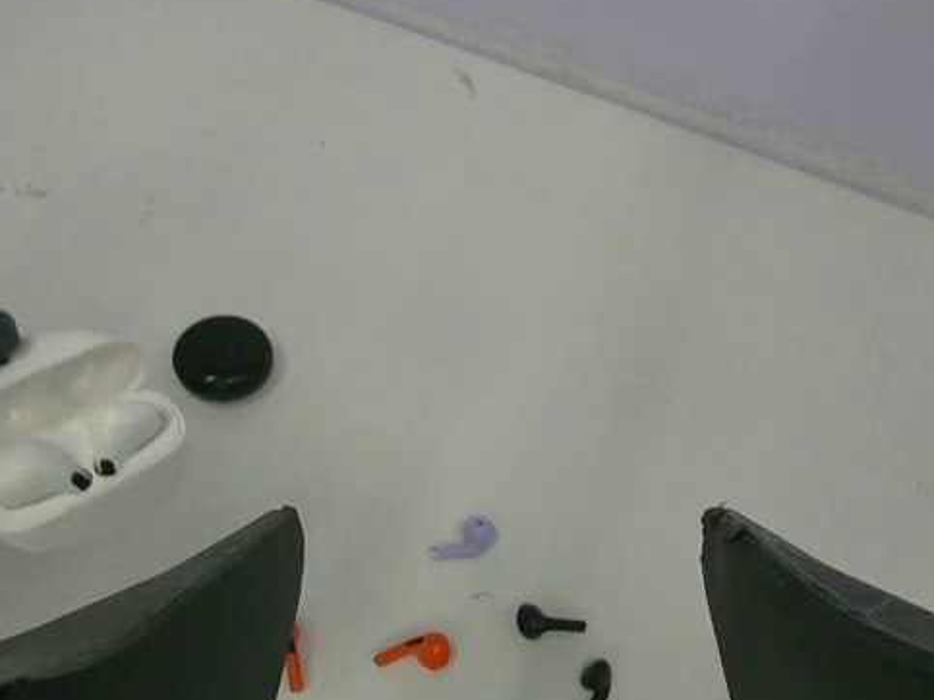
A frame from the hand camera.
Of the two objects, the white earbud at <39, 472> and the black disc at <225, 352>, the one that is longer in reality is the black disc.
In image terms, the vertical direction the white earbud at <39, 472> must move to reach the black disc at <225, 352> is up.
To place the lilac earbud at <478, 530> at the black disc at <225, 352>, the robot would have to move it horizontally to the left in the image.
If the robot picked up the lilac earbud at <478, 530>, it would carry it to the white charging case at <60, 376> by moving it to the left in the frame.
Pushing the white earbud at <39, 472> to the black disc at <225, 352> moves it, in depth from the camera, farther
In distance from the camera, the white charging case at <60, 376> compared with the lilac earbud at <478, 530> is closer.
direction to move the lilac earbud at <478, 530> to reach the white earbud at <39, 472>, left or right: left
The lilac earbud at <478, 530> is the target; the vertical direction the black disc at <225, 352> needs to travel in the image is down.
